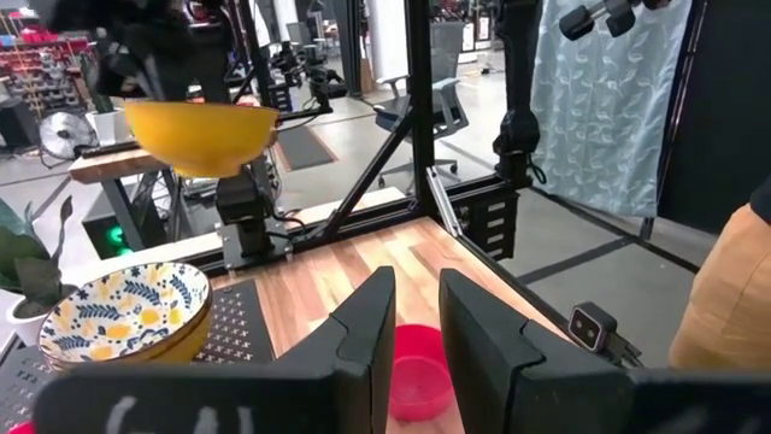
end effector tip to the red mini bowl at (x=422, y=383) distance: 41.9 centimeters
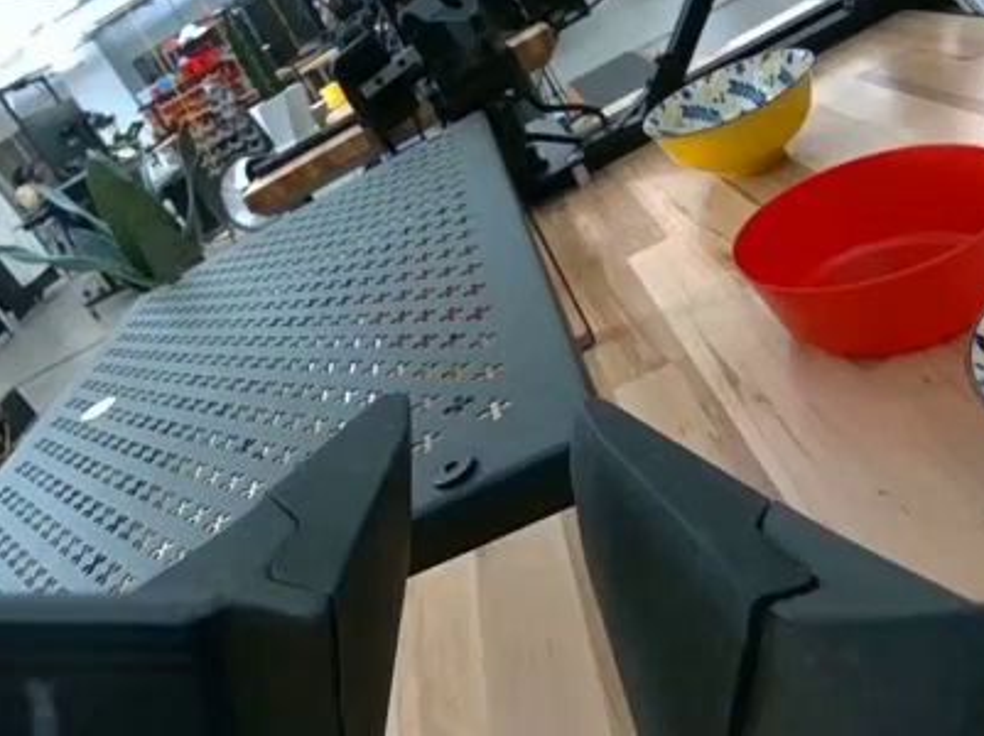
end effector tip to the red mini bowl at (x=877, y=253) distance: 38.2 centimeters
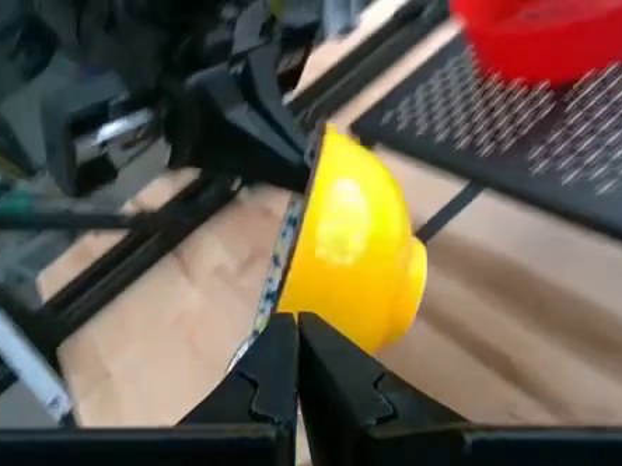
end effector tip to the red mini bowl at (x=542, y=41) distance: 24.3 centimeters
